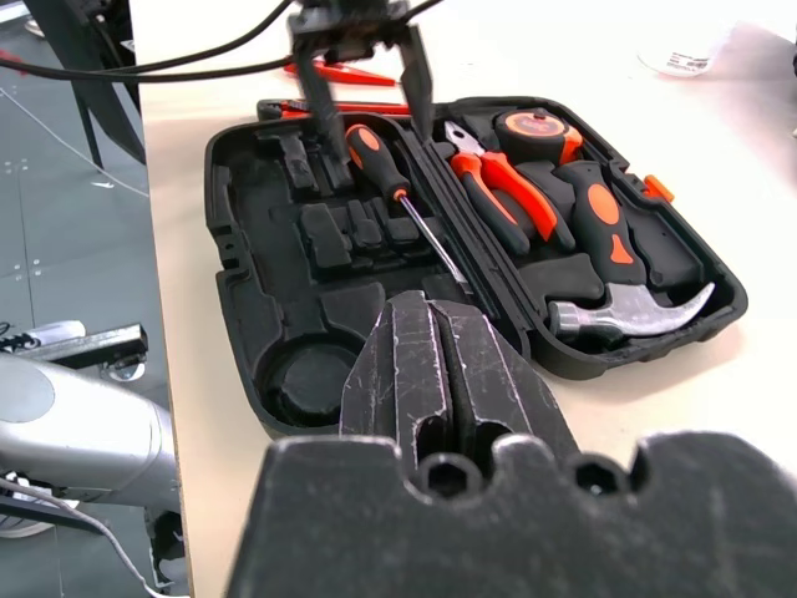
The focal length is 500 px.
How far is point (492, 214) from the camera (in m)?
0.30
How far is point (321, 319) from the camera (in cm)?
25.5
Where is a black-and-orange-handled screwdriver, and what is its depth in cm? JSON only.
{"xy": [491, 168], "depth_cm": 34.1}
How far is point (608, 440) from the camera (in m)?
0.24
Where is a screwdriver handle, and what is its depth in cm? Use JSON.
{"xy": [599, 221], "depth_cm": 30.9}
